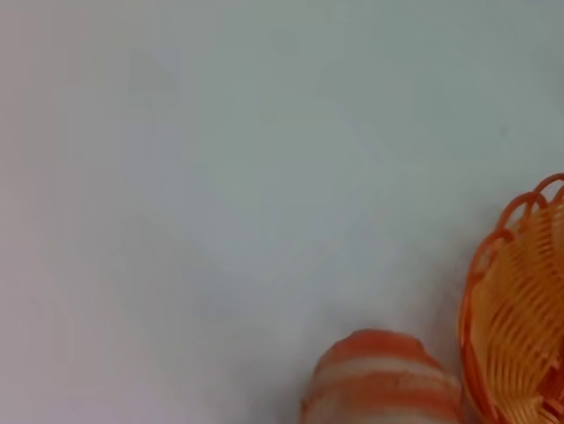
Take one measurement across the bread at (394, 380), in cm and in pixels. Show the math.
Actual size ≈ 5.1 cm
Edges: (311, 380), (455, 380)
Apparent size = 455 - 311 = 144 px
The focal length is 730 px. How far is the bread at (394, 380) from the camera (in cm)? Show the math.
Depth = focal length * actual size / apparent size = 730 * 5.1 / 144 = 25.9 cm
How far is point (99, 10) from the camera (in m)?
0.39
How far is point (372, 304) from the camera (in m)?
0.31
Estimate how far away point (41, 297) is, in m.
0.26
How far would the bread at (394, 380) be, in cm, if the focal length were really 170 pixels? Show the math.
Depth = focal length * actual size / apparent size = 170 * 5.1 / 144 = 6.0 cm
